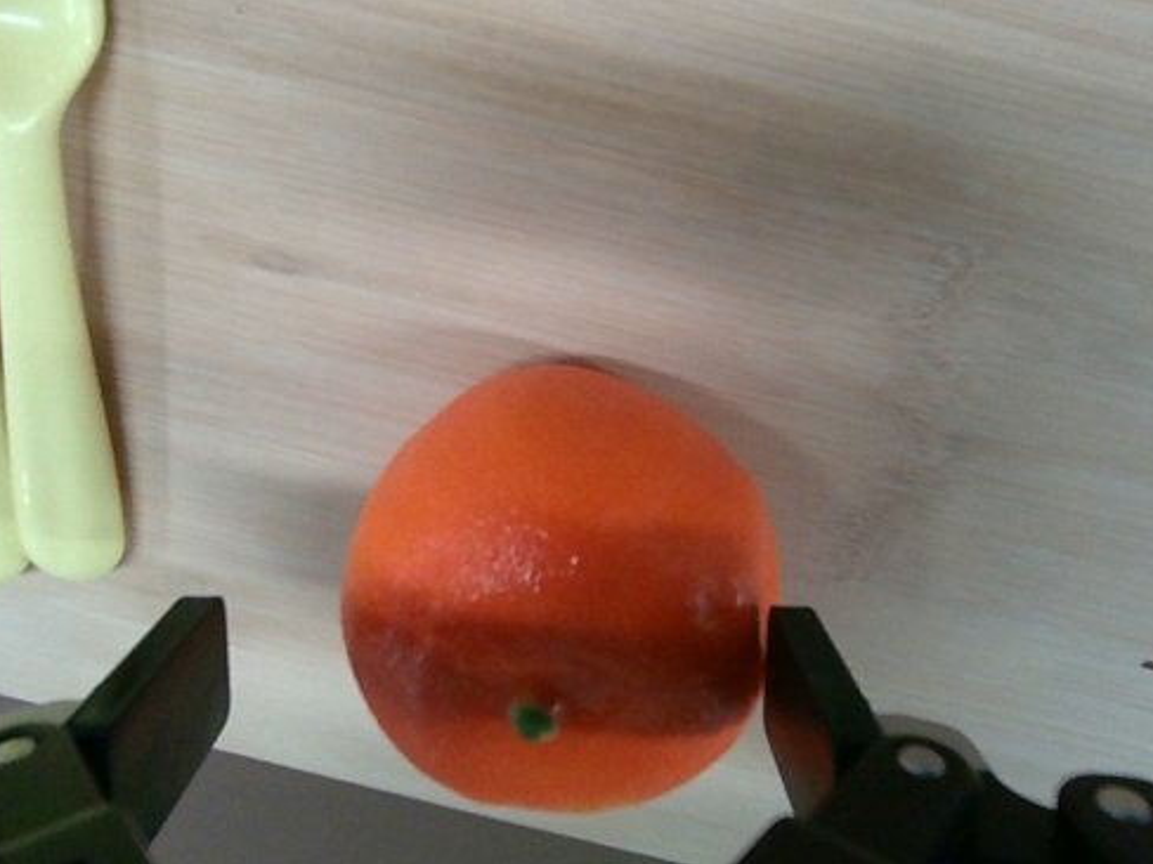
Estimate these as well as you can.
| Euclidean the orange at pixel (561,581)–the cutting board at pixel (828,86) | 9 centimetres. |
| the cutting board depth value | 15 centimetres. |
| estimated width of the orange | 7 centimetres. |
